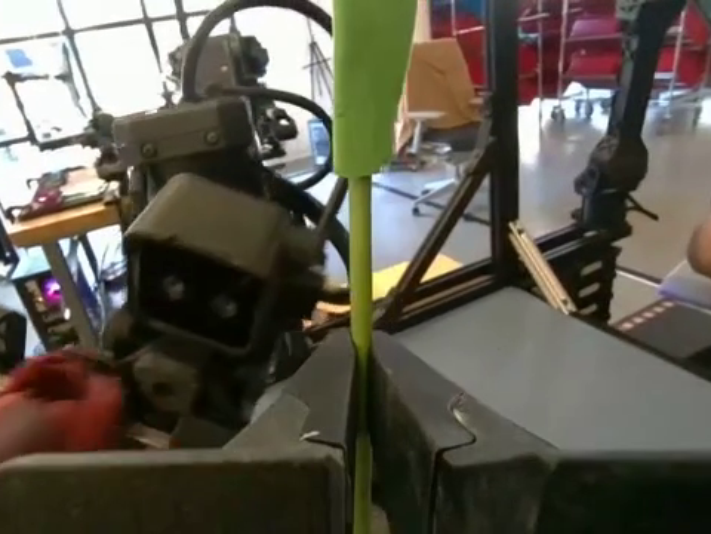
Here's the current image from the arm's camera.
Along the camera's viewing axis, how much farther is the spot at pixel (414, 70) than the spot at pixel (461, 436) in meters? 3.03 m
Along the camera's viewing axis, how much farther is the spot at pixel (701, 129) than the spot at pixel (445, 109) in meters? 1.21 m
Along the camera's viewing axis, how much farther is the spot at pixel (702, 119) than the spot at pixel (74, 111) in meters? 1.64 m
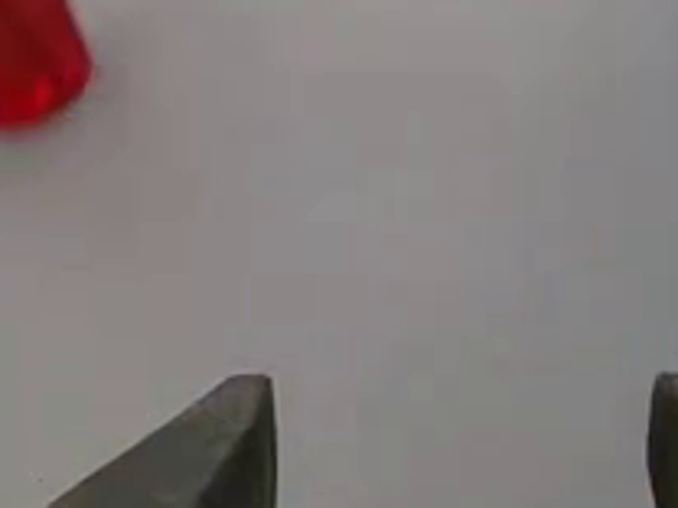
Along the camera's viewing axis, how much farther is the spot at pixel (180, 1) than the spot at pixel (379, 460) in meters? 0.12 m
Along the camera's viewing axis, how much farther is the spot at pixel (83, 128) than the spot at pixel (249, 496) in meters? 0.26 m
